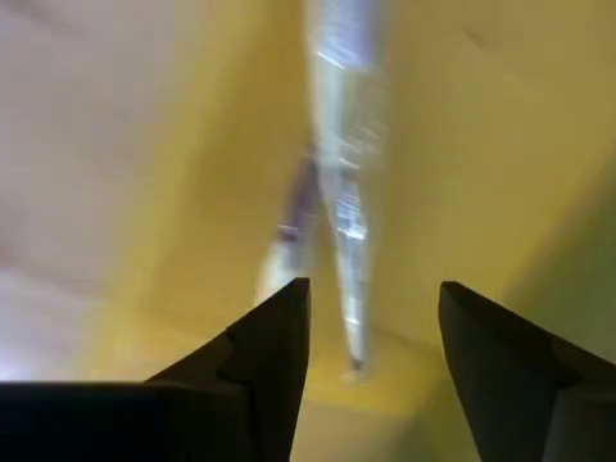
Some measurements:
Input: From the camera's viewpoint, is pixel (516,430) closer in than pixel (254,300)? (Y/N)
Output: Y
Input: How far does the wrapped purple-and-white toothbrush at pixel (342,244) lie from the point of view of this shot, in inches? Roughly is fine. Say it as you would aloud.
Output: eight inches
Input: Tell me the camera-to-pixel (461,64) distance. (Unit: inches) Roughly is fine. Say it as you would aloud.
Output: seven inches
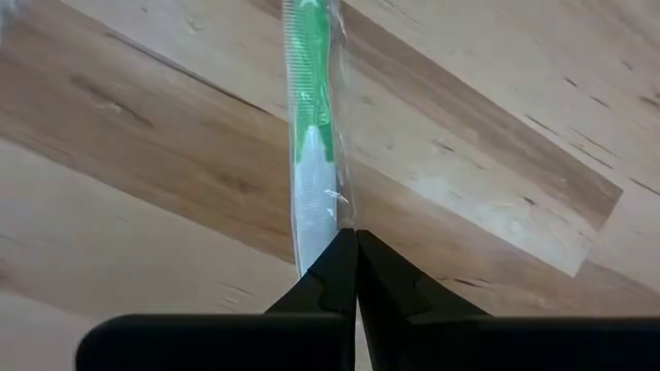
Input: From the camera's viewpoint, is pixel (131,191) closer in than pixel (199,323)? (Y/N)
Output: N
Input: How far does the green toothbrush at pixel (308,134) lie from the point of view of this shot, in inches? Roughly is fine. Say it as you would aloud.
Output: five inches
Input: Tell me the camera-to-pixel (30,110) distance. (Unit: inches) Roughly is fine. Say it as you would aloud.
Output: four inches
